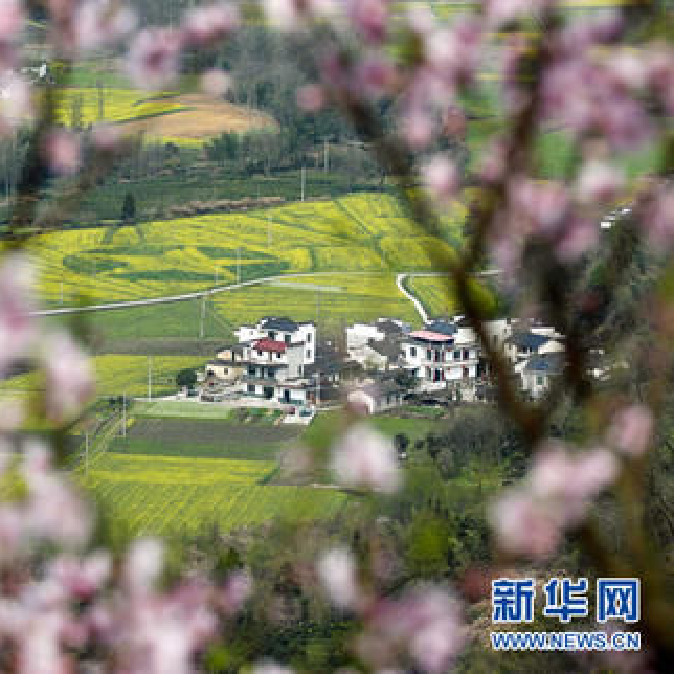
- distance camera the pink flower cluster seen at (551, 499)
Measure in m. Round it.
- Around 1.08 meters.
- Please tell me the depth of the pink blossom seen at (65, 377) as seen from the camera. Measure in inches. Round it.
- Around 42 inches.
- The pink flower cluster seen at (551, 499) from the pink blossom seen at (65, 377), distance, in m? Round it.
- Around 0.25 meters.
